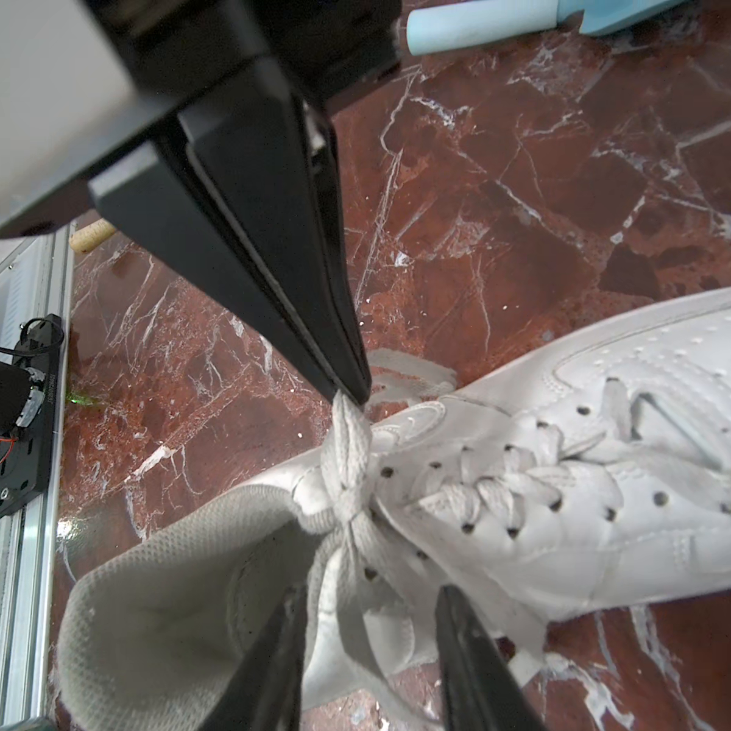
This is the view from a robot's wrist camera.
1. what's the forward distance to the shoe from the fingertips along the gripper's axis
Roughly is fine.
About 29 millimeters.
2. How far must I translate sideways so my jaws align with the shoe? Roughly is fine.
93 millimeters right.
3. On the wrist camera, does the arm need to shift up or down to be pointed dead at the shoe?
Up.
